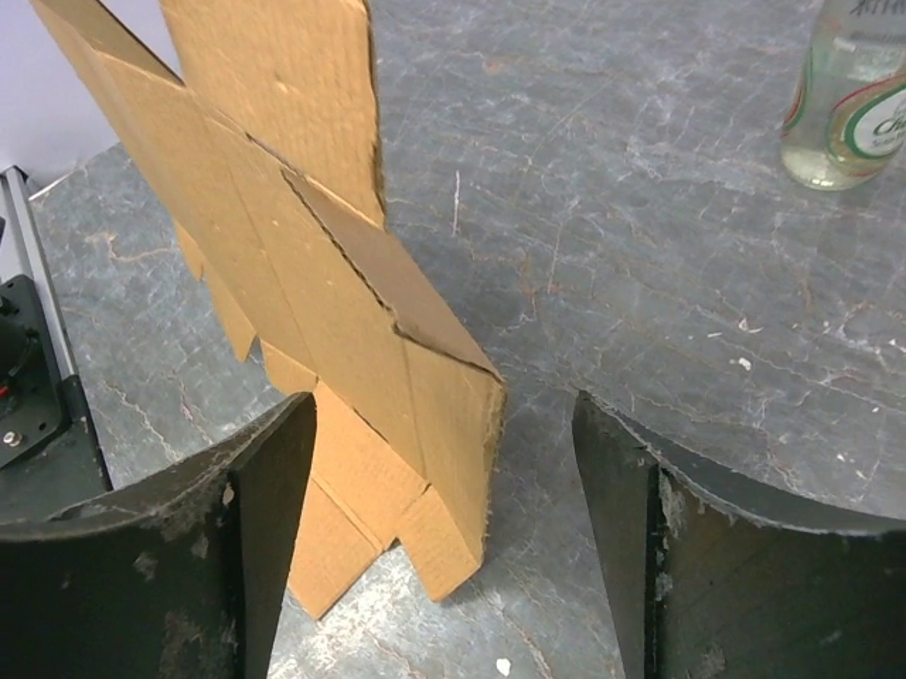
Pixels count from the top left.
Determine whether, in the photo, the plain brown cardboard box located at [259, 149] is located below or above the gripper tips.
Above.
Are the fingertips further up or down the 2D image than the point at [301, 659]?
Up.
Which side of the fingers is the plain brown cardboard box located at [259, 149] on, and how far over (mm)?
Left by 48 mm.
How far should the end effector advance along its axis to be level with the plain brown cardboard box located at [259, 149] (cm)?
5.4 cm.
